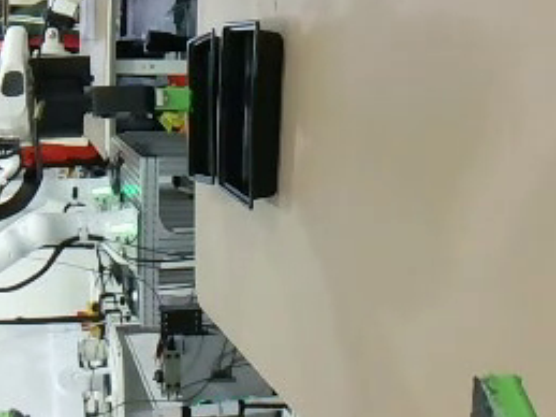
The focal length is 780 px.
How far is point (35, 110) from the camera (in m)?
0.754
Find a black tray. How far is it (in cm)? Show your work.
Position in the image: (252, 50)
Endpoints: (250, 22), (250, 205)
Size in the image = 205 - 22 = 183 px
Actual size ≈ 19.3 cm
Distance = focal length × actual size / size in the image = 780 × 19.3 / 183 = 82.3 cm
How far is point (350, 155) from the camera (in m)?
0.611
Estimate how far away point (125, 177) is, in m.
3.035
